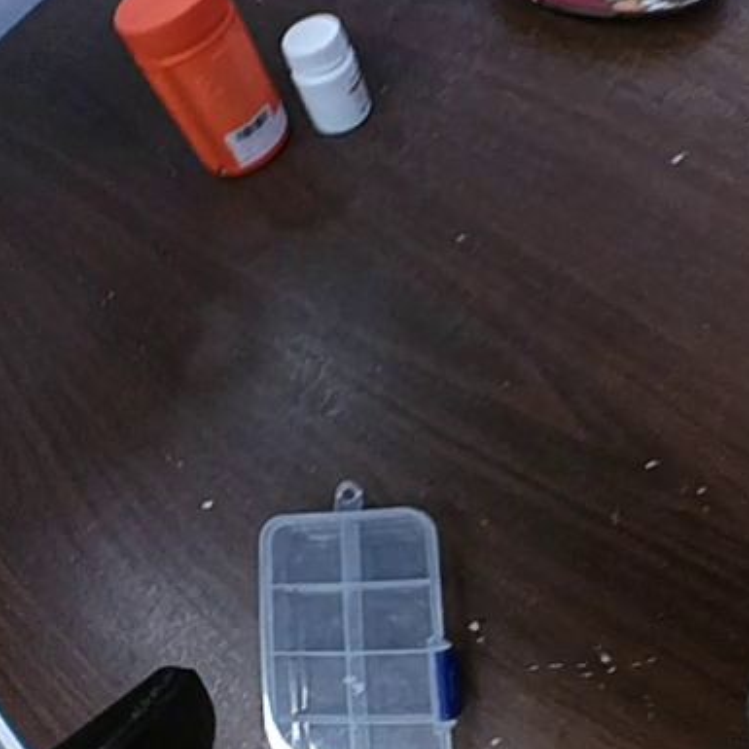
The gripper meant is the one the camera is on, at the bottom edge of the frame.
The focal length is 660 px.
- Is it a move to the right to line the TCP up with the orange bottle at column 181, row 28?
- no
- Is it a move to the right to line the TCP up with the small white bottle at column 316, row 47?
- no
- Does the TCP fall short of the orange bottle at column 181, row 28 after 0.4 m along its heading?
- no
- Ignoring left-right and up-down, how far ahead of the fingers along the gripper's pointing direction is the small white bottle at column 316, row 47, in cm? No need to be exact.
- I'd say 25 cm.
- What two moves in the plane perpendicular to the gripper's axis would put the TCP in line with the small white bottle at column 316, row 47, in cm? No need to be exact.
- Shift 8 cm left and 11 cm up.
